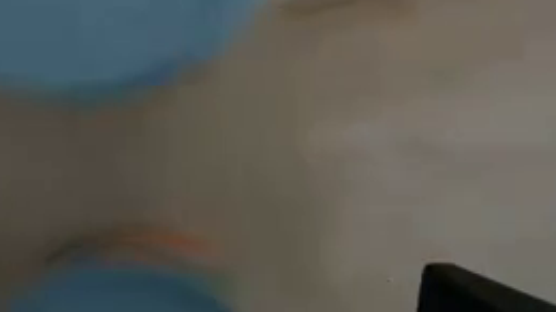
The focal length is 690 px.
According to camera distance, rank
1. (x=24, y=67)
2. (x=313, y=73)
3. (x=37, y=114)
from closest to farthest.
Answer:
(x=24, y=67) → (x=37, y=114) → (x=313, y=73)

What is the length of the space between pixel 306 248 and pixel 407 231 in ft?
0.207

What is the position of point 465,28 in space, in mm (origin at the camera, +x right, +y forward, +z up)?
(61, 248, 42)

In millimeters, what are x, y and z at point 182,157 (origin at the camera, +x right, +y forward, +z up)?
(-27, 189, 0)

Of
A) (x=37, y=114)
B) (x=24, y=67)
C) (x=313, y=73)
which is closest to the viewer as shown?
(x=24, y=67)

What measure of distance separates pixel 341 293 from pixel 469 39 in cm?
9.6

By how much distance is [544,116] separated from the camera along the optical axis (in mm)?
254

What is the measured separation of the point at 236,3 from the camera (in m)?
0.111

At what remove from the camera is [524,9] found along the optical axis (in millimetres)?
251

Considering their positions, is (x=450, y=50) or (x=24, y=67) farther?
(x=450, y=50)

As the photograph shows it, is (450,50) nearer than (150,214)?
No

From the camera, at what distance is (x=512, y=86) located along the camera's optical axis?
0.826ft

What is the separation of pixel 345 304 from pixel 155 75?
157 millimetres

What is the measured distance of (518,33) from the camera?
251mm

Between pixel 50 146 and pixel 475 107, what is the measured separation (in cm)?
14.5

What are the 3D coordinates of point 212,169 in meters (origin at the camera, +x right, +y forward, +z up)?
(-0.018, 0.190, -0.004)

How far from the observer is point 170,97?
0.188 m

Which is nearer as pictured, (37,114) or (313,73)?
(37,114)

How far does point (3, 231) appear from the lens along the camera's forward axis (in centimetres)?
18.2

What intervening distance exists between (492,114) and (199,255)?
0.118 meters

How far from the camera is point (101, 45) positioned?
10.9 cm

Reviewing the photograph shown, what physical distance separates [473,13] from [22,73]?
0.585 ft

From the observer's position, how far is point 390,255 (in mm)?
248
